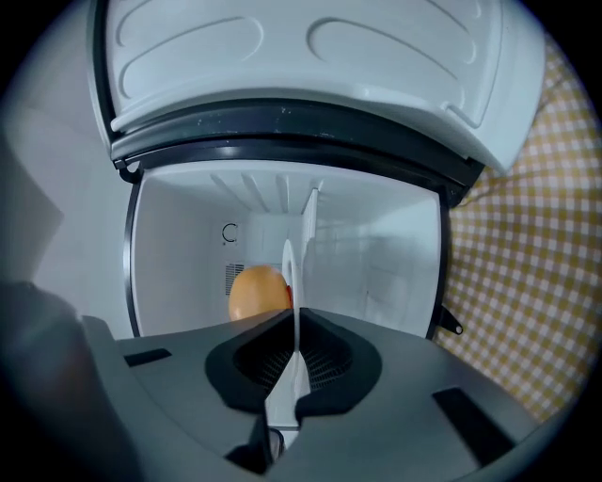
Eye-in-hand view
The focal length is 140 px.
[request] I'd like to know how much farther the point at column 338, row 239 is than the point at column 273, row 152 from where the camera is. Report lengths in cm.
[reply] Approximately 22.1 centimetres.
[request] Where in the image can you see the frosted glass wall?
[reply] Not in frame.
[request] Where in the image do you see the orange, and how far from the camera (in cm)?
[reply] column 257, row 291, 12.1 centimetres
